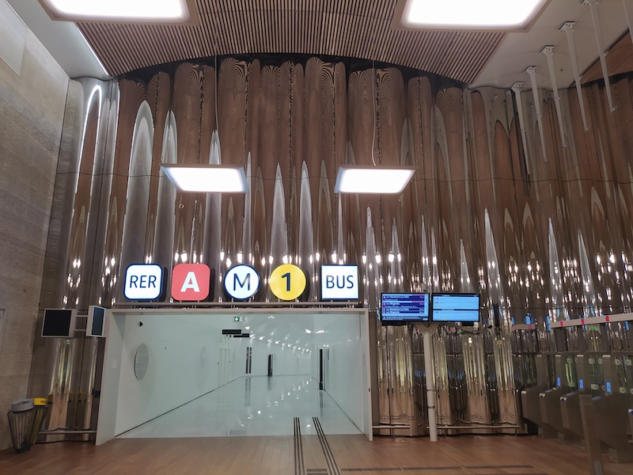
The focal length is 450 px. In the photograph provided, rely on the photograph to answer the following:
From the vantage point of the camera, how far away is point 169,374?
10.2 metres

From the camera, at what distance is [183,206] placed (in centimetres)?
822

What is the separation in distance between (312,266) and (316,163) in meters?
2.01

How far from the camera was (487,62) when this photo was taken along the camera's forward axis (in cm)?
834

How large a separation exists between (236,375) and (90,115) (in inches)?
584

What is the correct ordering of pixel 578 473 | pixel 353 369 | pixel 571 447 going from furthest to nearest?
pixel 353 369 → pixel 571 447 → pixel 578 473

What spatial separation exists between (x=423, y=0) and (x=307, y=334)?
803 inches

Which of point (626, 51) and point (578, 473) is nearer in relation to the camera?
point (578, 473)

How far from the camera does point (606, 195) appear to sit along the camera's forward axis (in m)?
7.83

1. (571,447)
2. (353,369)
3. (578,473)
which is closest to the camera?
(578,473)

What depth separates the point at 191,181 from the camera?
598 centimetres

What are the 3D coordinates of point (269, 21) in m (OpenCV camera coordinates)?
(-0.84, -3.85, 8.00)

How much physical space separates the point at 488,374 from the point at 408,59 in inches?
239

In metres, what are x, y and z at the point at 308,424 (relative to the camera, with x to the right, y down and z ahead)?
(-0.14, 3.44, 8.23)

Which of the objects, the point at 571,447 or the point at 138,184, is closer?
the point at 571,447

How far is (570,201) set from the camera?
8219mm

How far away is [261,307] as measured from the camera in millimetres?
7629

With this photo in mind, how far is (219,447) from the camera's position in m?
6.50

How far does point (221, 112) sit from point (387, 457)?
21.9ft

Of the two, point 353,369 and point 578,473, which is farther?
point 353,369

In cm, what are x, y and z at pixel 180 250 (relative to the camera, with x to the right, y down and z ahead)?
(-242, 23, 797)

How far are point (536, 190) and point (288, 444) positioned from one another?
20.8 feet

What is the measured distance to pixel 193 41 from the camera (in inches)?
331
